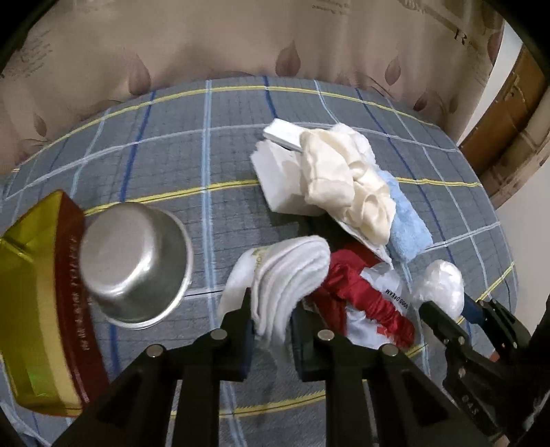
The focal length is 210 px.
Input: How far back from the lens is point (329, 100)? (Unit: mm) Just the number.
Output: 330
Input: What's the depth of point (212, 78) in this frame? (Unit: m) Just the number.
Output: 0.304
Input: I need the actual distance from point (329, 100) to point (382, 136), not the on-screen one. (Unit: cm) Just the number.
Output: 12.0
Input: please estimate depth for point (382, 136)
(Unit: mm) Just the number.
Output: 311
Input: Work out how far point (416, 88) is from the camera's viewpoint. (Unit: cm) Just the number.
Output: 35.9
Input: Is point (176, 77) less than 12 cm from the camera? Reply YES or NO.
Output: NO.
